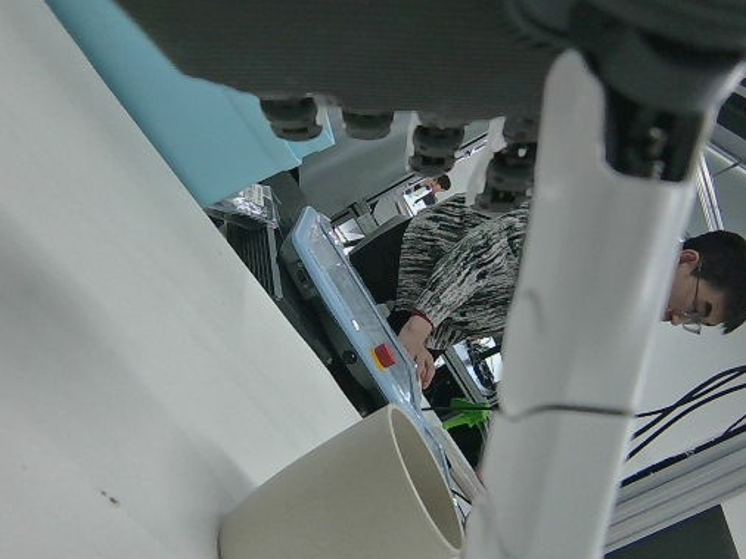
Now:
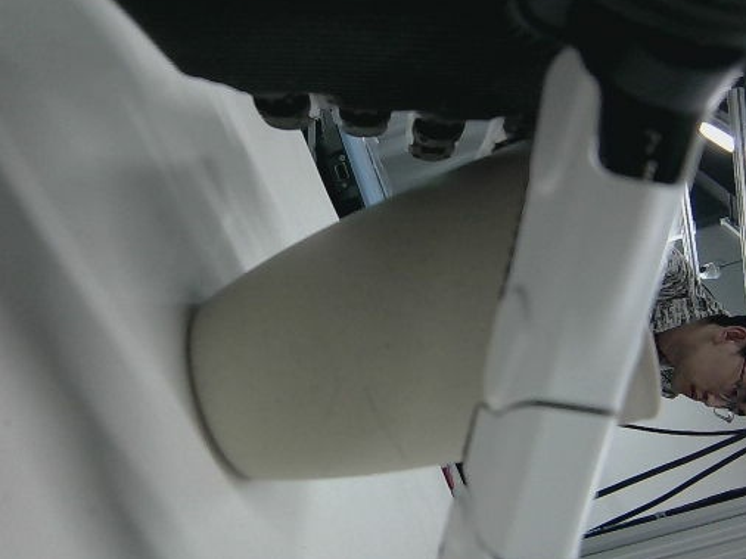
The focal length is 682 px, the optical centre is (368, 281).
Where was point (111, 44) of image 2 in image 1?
[139, 387]
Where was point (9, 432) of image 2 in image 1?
out of view
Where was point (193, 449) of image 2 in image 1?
out of view
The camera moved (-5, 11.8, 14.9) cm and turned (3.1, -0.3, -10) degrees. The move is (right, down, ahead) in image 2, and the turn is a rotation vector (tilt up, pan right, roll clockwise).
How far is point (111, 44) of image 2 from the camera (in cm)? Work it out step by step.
Match in image 1: (139, 387)
Lens distortion: small
Corrected for the turn = (139, 387) rotated by (-3.1, 0.3, 10) degrees = (123, 383)
Parallax in y = 383 - 44 = 339 px
Pixels from centre = 383 - 281 = 102 px
Depth = (focal length * move down - pixels from centre * move ahead) / parallax = (682 * 11.8 - 102 * 14.9) / 339 = (8047.6 - 1519.8) / 339 = 6527.8 / 339 = 19.3 cm
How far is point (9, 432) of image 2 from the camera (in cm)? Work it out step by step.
Match in image 1: out of view, so can't triangulate
Depth by eye ≈ 10.6 cm
